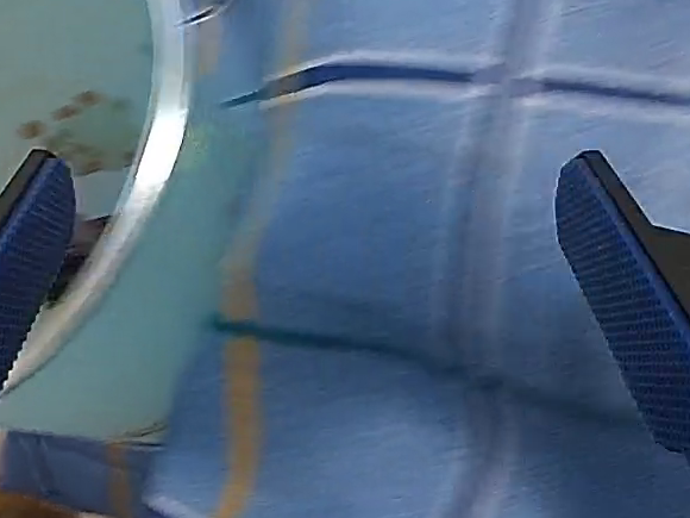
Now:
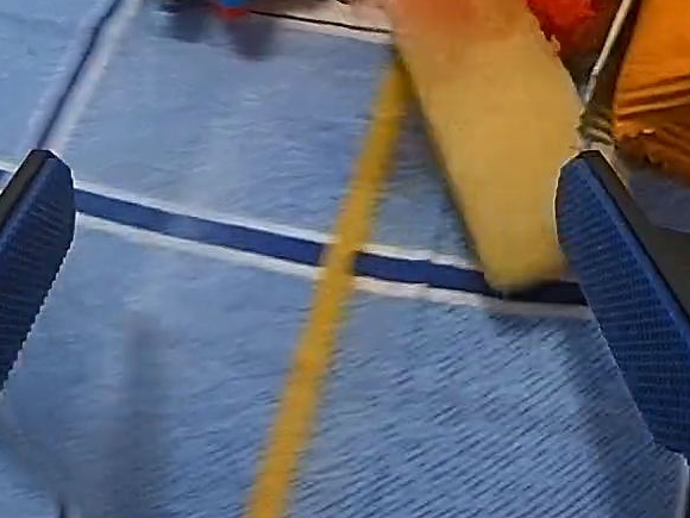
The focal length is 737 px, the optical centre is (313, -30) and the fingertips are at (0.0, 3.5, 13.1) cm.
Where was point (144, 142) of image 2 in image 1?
[630, 31]
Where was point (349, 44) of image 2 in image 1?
out of view
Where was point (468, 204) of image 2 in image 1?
out of view
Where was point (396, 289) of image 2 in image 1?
out of view
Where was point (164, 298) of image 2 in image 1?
out of view
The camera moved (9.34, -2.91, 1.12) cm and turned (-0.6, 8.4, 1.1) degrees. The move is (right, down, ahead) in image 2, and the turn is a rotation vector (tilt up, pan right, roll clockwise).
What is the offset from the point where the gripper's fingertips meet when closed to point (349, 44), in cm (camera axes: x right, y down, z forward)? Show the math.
Match in image 1: out of view, so can't triangulate
Estimated depth ≈ 18.4 cm
Right of the camera = (x - centre x) · depth / focal length = (349 - 313) · 18.4 / 737 = 0.9 cm
Down from the camera = (y - centre y) · depth / focal length = (44 - (-30)) · 18.4 / 737 = 1.8 cm
From the fingertips = (right, down, depth) - fingertips = (0.9, 1.8, 18.4) - (0.0, 3.5, 13.1) = (0.9, -1.7, 5.3) cm
Is that point where the fingertips would close? no
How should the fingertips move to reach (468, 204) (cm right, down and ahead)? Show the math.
Match in image 1: out of view, so can't triangulate
Estimated depth ≈ 13.6 cm
Right of the camera ≈ 3.0 cm
Down from the camera ≈ 4.5 cm
From the fingertips = (right, down, depth) - fingertips = (3.0, 4.5, 13.6) - (0.0, 3.5, 13.1) = (3.0, 1.0, 0.5) cm
Is that point where the fingertips would close? maybe
